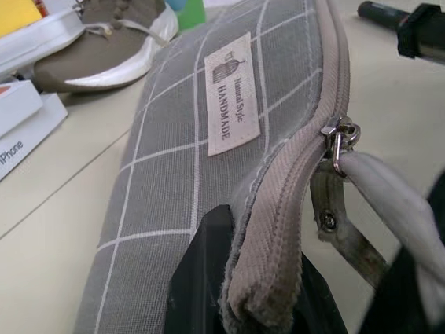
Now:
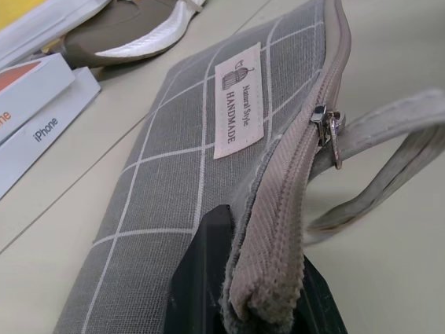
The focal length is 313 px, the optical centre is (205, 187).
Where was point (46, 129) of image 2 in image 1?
[11, 151]
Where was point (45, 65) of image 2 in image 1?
[15, 91]
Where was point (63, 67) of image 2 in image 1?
[32, 93]
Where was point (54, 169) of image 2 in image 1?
[18, 191]
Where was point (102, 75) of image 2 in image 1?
[70, 102]
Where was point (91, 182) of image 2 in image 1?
[56, 205]
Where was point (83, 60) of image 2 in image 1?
[52, 87]
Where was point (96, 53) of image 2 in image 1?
[65, 81]
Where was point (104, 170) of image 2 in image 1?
[69, 194]
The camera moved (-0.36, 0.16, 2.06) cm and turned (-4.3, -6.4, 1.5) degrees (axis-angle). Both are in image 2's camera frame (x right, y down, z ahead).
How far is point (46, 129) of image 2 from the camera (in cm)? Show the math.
Match in image 1: (11, 151)
Lens distortion: small
Without the rotation = (11, 151) rotated by (4.3, 6.4, -1.5) degrees = (54, 134)
Parallax in x = 54 - 46 = 8 px, too small to triangulate
Estimated depth ≈ 26.8 cm
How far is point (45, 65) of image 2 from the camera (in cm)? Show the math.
Match in image 1: (15, 91)
Lens distortion: small
Without the rotation = (15, 91) rotated by (4.3, 6.4, -1.5) degrees = (53, 76)
Parallax in y = 76 - 65 = 11 px
Pixels from centre = 76 - 187 = -111 px
Depth = (focal length · move down - pixels from centre · move ahead) / parallax = (313 · 0.16 - (-111) · 2.06) / 11 = (50.08 - (-228.66)) / 11 = 278.74 / 11 = 25.3 cm
